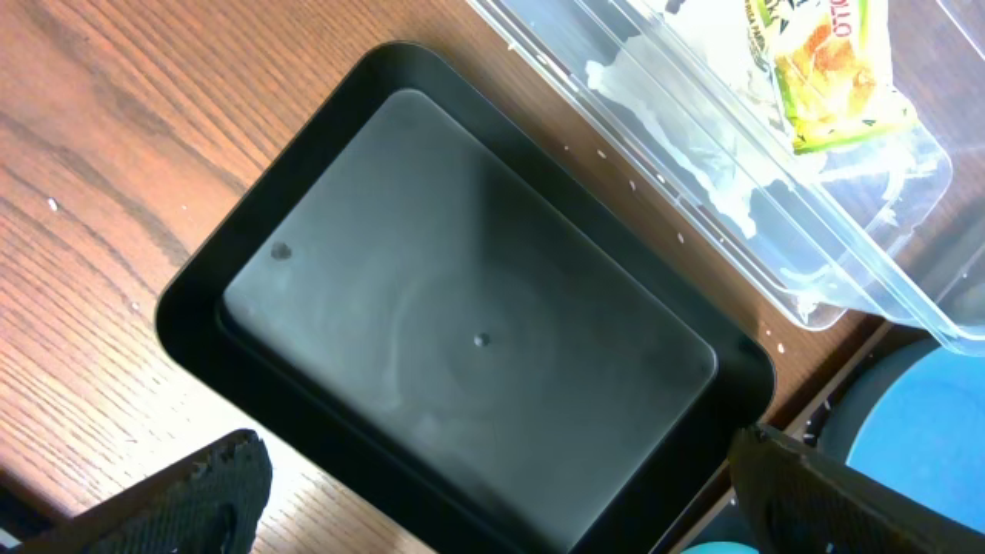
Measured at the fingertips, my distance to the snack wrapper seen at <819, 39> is 26.1 cm.
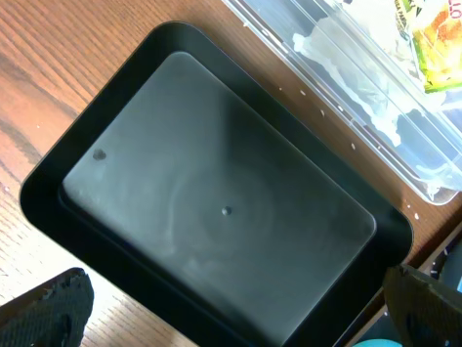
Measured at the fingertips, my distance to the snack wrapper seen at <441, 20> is 26.1 cm.
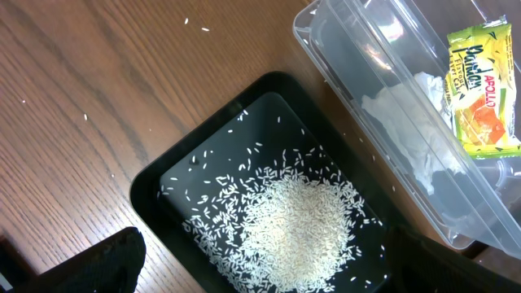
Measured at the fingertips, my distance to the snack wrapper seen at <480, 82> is 28.4 cm.
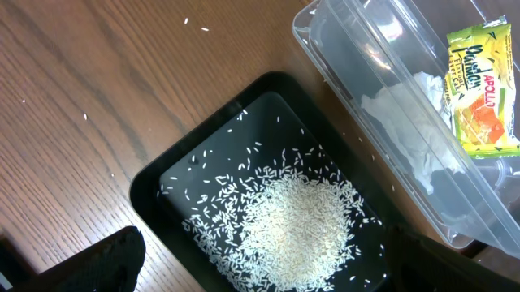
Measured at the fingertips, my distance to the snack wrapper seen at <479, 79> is 28.3 cm.
